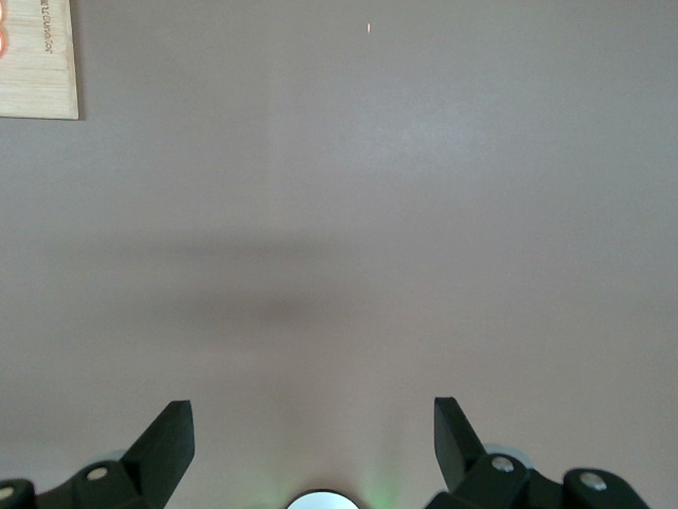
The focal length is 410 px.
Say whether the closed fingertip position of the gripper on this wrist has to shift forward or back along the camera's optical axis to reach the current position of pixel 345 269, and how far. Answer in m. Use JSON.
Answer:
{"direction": "forward", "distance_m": 0.470}

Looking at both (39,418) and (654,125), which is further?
(39,418)

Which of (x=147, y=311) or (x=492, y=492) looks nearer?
(x=492, y=492)

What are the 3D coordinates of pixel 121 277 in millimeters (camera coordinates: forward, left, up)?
(640, 346, -33)

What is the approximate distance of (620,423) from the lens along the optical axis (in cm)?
67.8

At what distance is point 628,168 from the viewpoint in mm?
600

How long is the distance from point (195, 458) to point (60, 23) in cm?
70.0

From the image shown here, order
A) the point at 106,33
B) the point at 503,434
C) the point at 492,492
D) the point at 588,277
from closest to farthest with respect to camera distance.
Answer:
the point at 492,492, the point at 106,33, the point at 588,277, the point at 503,434

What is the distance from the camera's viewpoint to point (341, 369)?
66.5 cm

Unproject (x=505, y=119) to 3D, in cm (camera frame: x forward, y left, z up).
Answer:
(58.9, -23.7, 19.8)

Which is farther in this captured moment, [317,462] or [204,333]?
[317,462]

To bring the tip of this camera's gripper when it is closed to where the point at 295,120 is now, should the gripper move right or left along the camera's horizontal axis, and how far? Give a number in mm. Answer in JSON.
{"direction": "left", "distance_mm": 57}

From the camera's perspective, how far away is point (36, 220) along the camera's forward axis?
0.623 meters

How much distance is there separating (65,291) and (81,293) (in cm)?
2.5

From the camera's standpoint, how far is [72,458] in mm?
702

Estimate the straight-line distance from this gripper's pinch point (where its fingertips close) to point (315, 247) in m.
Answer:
0.470

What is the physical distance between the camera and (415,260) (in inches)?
24.79

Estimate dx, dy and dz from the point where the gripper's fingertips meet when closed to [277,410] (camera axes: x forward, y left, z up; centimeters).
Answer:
(51.7, 9.7, -19.8)

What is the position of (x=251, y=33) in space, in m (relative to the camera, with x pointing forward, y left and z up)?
(0.571, 0.126, 0.312)

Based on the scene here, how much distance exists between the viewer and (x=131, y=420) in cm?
68.7

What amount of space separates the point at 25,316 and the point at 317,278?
47.5 cm

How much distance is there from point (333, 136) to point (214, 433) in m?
0.524

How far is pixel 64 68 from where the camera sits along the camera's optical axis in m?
0.580

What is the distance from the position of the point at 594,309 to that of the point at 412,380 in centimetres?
30.8

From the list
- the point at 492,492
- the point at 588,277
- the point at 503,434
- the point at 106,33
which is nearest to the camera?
the point at 492,492

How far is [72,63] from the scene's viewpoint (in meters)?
0.579

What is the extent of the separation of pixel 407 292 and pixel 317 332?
156 mm
